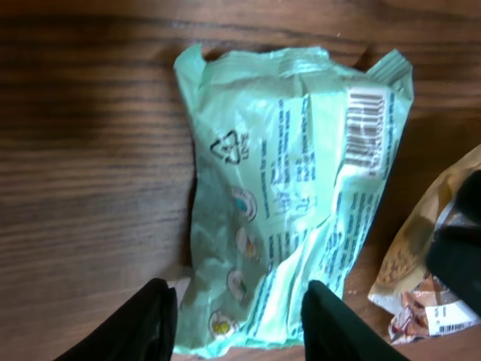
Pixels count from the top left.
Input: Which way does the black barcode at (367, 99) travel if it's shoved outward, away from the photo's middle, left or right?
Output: right
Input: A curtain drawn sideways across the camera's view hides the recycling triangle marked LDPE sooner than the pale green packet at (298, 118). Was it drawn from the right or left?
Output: left
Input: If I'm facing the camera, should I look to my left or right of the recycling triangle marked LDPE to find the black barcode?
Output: left
